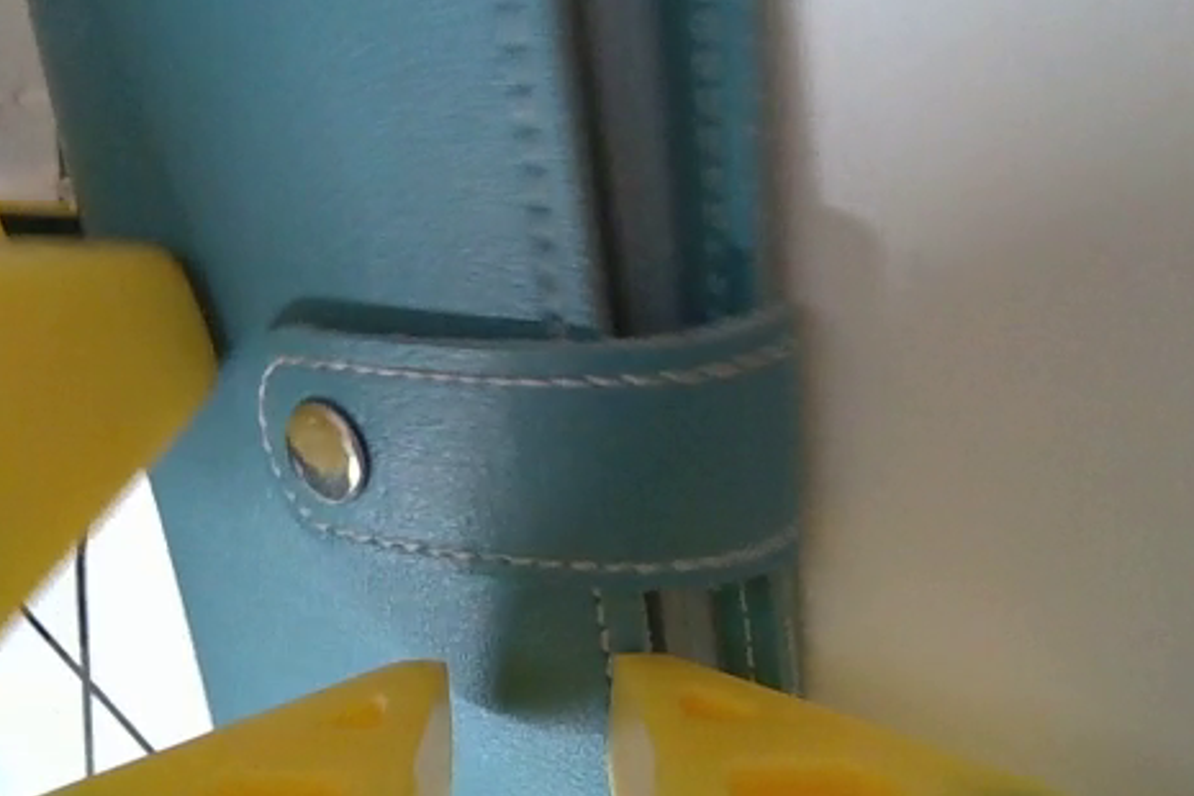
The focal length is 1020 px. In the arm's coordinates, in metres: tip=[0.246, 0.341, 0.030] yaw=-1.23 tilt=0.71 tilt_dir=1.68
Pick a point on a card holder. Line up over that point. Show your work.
Card holder: at (301, 21)
Spot straight below the gripper: (544, 699)
Error right in the picture ≈ -0.019 m
Error up in the picture ≈ 0.061 m
Picture right, in the arm's axes = (cos(yaw), sin(yaw)) = (cos(-1.23), sin(-1.23)) = (0.334, -0.942)
Picture up, in the arm's axes = (-sin(yaw), cos(yaw)) = (0.942, 0.334)
Move = error right × picture right + error up × picture up = -0.019 × (0.334, -0.942) + 0.061 × (0.942, 0.334) = (0.051, 0.038) m
Target = tip + move = (0.246, 0.341) + (0.051, 0.038) = (0.297, 0.379) m
Length of the move = √(0.051² + 0.038²) = 0.064 m
Lined up to begin with (within 0.02 m)? 0.064 ≥ 0.02, so no
